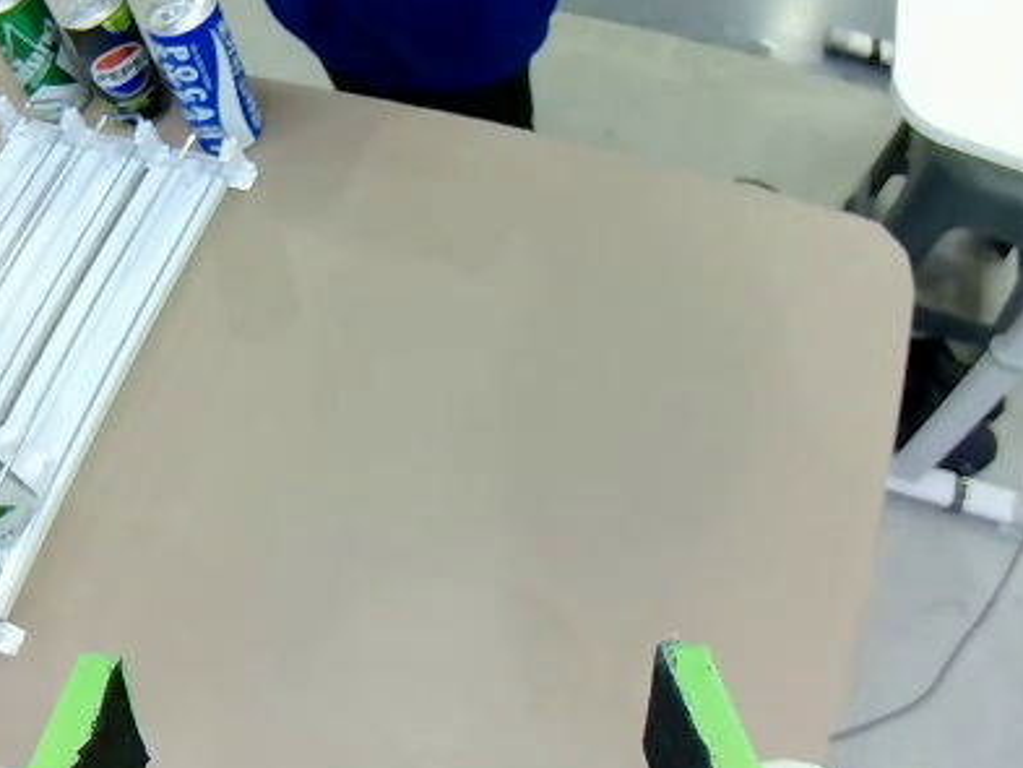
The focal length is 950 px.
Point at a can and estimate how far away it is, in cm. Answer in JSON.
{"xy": [193, 48], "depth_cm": 59.5}
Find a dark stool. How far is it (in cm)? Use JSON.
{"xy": [993, 204], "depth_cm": 116.3}
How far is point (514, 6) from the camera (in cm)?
87.7
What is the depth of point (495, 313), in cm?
60.6
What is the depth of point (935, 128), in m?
0.647
